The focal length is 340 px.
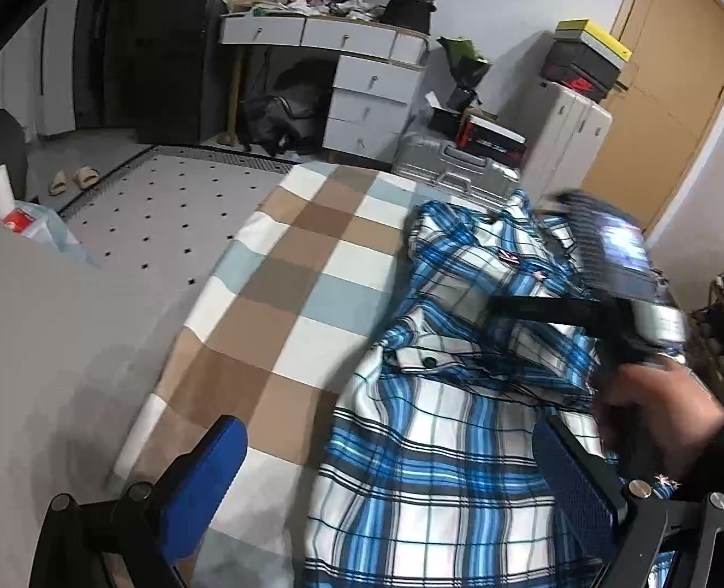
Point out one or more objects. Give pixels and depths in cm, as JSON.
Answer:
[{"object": "white drawer desk", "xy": [367, 88], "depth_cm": 118.0}, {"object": "checked bed cover", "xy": [291, 290], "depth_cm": 29.9}, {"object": "dotted grey floor", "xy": [171, 208], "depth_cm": 105.5}, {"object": "silver suitcase", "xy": [455, 175], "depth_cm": 110.9}, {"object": "white cabinet", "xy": [569, 131], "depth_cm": 103.0}]

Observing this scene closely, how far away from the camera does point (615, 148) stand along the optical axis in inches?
54.37

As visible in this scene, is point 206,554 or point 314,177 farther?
point 314,177

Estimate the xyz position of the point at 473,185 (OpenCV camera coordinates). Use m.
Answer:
(0.391, -0.394, 1.114)

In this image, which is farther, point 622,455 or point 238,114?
point 238,114

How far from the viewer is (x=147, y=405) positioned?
18.0 centimetres

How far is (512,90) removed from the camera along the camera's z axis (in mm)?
1382

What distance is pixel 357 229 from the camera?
0.387 metres

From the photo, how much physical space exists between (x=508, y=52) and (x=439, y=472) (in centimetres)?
183.5

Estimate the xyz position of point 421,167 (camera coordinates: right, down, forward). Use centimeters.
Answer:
(20.4, -45.5, 113.2)

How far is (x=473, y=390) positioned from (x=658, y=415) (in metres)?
0.149

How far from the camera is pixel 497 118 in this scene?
56.55 inches

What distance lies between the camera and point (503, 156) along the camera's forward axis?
103.5cm

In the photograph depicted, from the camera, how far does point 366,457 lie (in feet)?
0.590

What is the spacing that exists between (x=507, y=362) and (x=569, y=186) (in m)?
1.297

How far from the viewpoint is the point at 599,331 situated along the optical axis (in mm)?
177

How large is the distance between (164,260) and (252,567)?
0.933 metres

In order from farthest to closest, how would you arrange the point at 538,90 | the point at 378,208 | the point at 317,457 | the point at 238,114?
the point at 238,114 > the point at 538,90 > the point at 378,208 > the point at 317,457
